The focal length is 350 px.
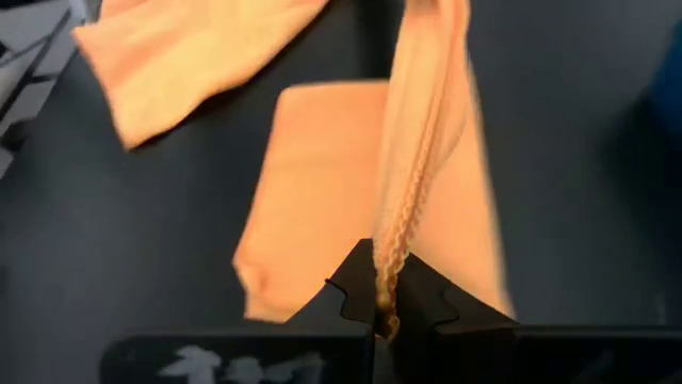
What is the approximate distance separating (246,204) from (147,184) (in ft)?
0.301

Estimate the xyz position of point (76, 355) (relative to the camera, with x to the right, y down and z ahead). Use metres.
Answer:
(-0.170, 0.104, 0.217)

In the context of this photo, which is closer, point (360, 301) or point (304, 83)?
point (360, 301)

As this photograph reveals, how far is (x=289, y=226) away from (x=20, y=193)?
0.248 m

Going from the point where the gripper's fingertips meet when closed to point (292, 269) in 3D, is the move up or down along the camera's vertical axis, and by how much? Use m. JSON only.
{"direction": "down", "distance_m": 0.030}

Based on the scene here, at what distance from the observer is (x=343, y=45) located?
0.316m

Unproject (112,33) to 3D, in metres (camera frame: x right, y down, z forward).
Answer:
(-0.231, -0.160, 0.341)

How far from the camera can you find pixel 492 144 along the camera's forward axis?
243 millimetres

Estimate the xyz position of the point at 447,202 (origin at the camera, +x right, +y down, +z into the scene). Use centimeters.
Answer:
(6.8, 0.6, 22.2)

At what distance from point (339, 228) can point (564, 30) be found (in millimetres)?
250

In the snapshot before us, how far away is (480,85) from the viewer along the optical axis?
270 millimetres

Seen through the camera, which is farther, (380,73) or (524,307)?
(380,73)

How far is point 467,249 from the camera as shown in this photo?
0.207m

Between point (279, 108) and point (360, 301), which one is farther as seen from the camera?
point (279, 108)

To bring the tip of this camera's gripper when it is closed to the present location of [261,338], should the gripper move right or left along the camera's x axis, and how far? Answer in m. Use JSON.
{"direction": "left", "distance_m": 0.018}

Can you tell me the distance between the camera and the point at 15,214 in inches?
11.10

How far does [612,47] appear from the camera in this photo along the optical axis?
0.266 meters

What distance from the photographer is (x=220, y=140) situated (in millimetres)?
286

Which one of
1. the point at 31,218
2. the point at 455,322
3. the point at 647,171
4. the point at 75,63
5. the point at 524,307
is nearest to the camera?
the point at 455,322

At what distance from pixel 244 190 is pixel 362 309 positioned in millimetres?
212

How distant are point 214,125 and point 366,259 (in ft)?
0.818

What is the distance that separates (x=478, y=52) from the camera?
0.286 m

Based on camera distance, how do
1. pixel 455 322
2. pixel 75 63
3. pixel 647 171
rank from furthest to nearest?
pixel 75 63, pixel 647 171, pixel 455 322

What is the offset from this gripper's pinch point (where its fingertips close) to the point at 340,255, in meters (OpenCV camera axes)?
(-0.011, 0.021, 0.110)

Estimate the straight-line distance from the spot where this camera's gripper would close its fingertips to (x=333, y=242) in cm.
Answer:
11.6

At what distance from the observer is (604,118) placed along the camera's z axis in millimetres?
238

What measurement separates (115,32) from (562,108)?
0.412 meters
